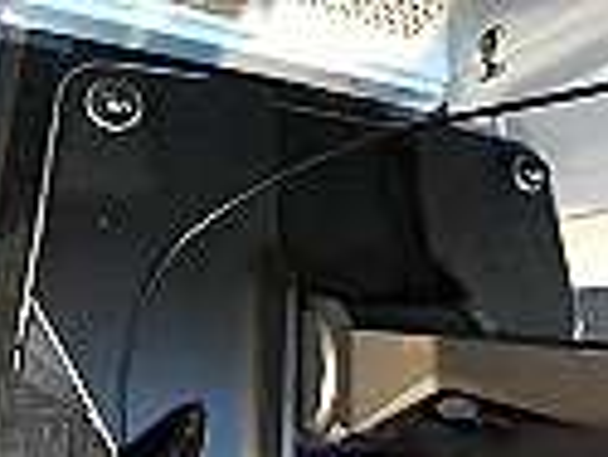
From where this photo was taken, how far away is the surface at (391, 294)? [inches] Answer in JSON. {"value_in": 20}
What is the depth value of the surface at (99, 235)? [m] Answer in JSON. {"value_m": 0.38}
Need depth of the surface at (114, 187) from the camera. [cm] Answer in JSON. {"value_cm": 39}
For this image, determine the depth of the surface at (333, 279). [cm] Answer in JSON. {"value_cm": 49}
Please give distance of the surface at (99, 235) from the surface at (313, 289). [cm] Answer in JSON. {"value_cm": 23}
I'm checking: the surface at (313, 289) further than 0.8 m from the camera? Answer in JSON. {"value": false}
